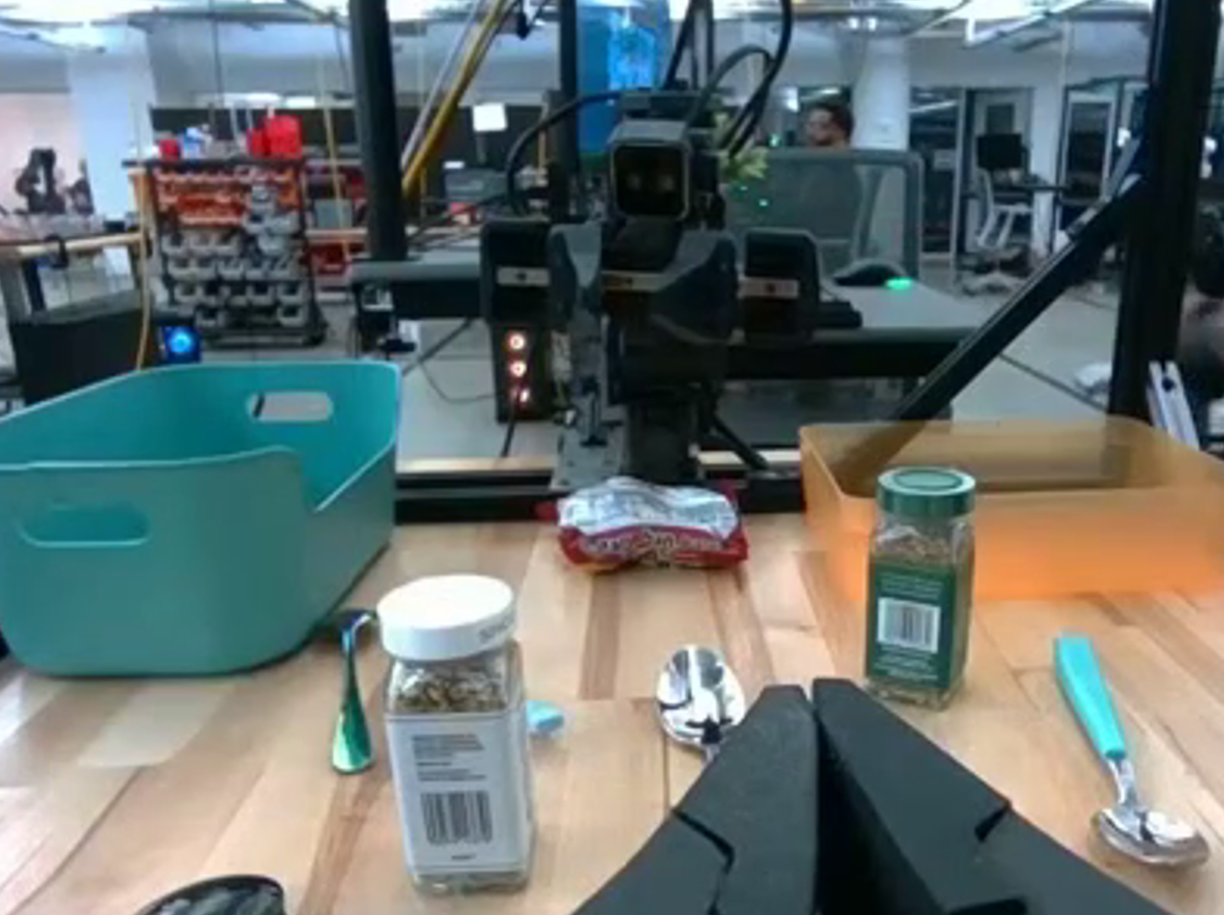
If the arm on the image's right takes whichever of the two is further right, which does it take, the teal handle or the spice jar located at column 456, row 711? the teal handle
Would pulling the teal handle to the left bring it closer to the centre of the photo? yes
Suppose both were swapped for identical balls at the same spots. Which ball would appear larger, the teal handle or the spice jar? the spice jar
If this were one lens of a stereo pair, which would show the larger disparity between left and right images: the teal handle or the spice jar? the spice jar
